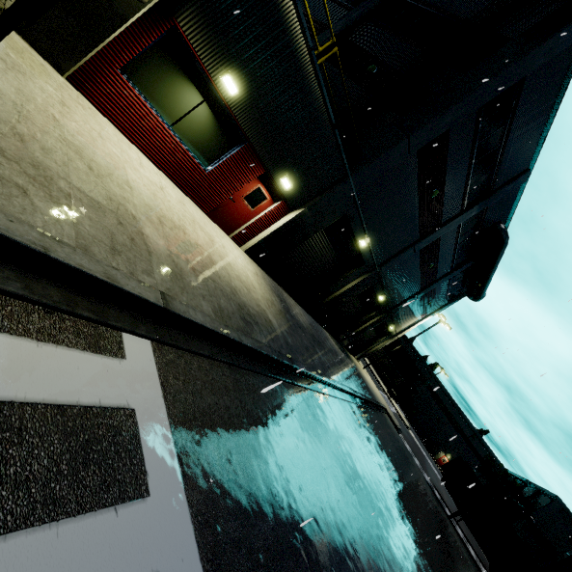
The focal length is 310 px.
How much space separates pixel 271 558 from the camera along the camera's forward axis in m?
3.68

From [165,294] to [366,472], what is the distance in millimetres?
9078

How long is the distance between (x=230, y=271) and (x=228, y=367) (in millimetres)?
3538

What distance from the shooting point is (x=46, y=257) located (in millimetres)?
3051

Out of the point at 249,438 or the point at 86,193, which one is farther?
the point at 249,438

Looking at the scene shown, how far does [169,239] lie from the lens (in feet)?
19.9

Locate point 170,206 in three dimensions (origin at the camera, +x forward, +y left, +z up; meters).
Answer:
(7.32, 2.71, 1.86)

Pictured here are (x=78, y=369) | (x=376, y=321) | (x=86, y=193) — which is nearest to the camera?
(x=78, y=369)

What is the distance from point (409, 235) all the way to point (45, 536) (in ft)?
59.0

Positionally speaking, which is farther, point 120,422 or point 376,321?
point 376,321

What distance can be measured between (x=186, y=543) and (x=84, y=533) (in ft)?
3.35

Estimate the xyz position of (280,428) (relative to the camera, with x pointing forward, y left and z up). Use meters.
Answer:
(6.08, 0.11, -2.82)

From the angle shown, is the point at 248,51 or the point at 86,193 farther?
the point at 248,51

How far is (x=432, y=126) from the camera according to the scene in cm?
1132

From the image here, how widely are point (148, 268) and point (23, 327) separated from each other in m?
2.05

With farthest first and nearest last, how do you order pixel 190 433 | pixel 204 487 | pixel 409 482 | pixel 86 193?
pixel 409 482, pixel 86 193, pixel 190 433, pixel 204 487

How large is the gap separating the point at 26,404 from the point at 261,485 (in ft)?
10.7

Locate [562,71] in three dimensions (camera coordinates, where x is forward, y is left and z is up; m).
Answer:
(12.35, -11.24, 8.68)

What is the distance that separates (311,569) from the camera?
167 inches

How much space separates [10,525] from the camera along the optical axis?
188cm

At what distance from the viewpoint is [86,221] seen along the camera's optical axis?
3966 millimetres

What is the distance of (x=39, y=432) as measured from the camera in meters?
2.31

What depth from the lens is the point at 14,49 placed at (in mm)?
5058
